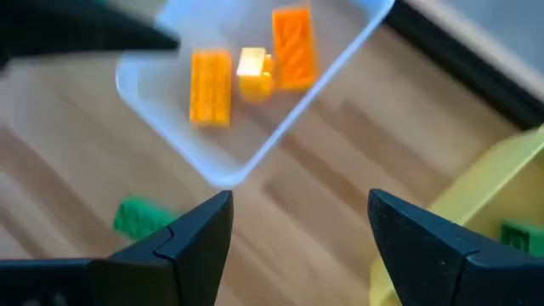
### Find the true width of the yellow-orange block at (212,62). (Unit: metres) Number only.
0.034

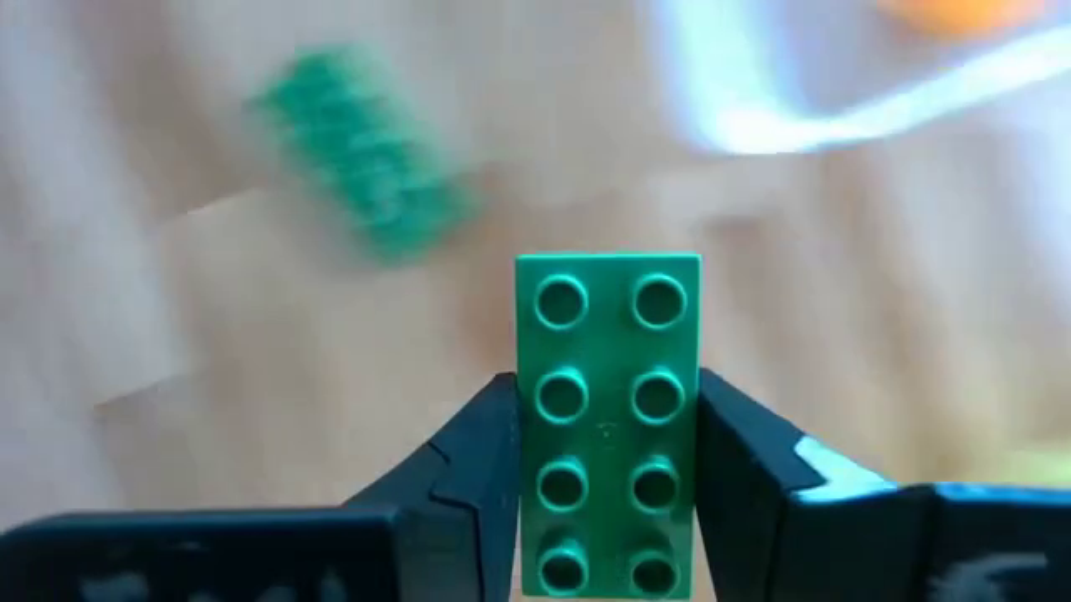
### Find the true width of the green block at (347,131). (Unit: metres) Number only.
0.038

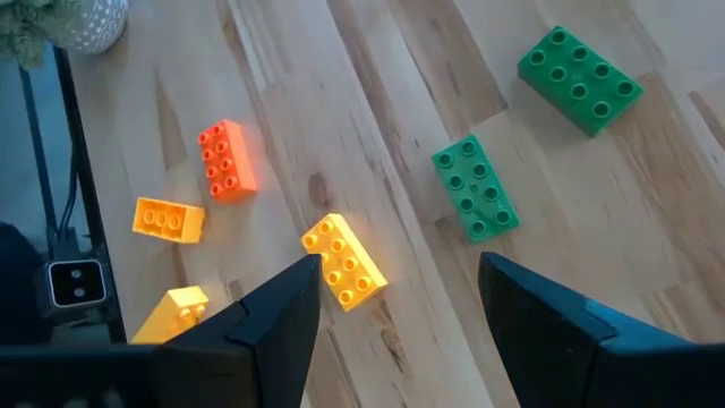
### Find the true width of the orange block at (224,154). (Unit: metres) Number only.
0.037

